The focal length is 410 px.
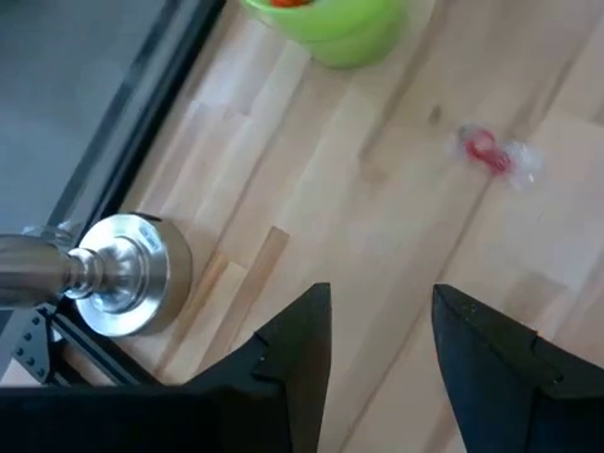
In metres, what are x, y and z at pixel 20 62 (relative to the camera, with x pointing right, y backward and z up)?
(-1.245, -1.954, 0.732)

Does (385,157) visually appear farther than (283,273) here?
No

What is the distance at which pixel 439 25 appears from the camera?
370 mm

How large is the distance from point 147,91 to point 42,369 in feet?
1.084

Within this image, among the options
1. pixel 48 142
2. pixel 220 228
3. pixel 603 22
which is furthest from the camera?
pixel 48 142

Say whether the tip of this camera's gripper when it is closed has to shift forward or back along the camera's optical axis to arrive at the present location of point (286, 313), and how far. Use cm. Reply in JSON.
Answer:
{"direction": "back", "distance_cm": 2.3}

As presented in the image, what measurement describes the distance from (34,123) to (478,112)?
203.5 centimetres

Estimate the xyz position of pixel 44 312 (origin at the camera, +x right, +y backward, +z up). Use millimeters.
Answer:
(-288, -488, -97)

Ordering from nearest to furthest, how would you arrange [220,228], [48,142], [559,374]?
[559,374], [220,228], [48,142]

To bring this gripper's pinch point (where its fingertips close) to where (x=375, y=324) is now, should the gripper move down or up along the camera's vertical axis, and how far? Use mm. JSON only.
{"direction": "down", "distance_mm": 67}

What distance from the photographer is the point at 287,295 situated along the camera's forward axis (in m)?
0.397

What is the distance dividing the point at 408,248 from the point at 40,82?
6.779 ft

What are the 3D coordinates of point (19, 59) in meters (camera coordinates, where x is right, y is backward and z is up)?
(-1.255, -1.961, 0.746)

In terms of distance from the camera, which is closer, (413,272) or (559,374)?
(559,374)

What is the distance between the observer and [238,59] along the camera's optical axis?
1.496ft

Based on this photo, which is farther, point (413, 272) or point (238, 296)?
point (238, 296)

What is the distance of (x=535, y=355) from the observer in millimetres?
63

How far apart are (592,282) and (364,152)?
221mm

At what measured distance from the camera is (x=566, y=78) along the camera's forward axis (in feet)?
1.048

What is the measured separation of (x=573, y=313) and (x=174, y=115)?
446 mm

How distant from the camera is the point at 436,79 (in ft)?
1.198

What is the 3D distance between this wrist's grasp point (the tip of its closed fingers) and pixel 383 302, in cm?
26.0

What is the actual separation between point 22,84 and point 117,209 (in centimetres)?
186.4

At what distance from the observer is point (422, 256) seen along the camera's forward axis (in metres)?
0.350

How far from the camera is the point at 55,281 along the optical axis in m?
0.355

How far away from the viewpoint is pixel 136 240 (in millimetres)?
432

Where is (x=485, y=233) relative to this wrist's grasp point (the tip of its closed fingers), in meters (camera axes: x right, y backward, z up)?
(0.133, -0.223, 0.014)
